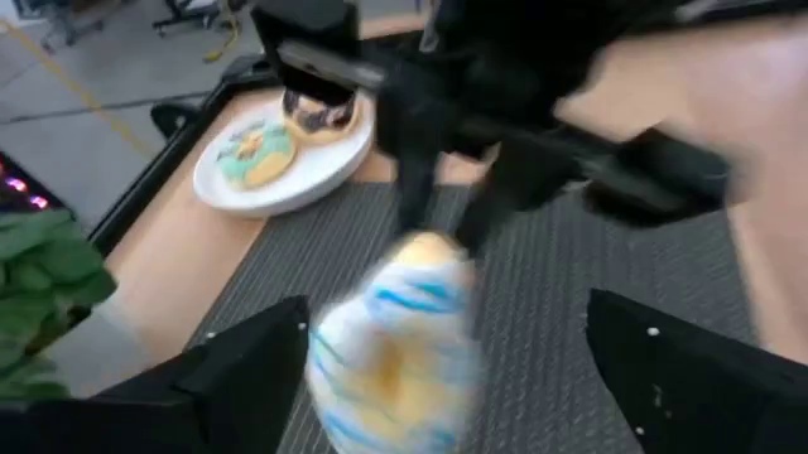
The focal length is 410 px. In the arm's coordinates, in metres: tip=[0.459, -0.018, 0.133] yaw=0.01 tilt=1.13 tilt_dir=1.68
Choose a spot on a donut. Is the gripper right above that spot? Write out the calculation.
Donut: at (318, 124)
Where the gripper would land: (461, 364)
Gap right in the image ≈ -0.128 m
Gap up in the image ≈ 0.307 m
Image right, in the arm's axes = (cos(yaw), sin(yaw)) = (cos(0.01), sin(0.01)) = (1.000, 0.010)
Image up, in the arm's axes = (-sin(yaw), cos(yaw)) = (-0.010, 1.000)
Move = gap right · image right + gap up · image up = -0.128 · (1.000, 0.010) + 0.307 · (-0.010, 1.000) = (-0.131, 0.306) m
Target = tip + move = (0.459, -0.018) + (-0.131, 0.306) = (0.328, 0.288) m
Length of the move = √((-0.131)² + 0.306²) = 0.333 m
Lined up (within 0.02 m)? 0.333 ≥ 0.02, so no
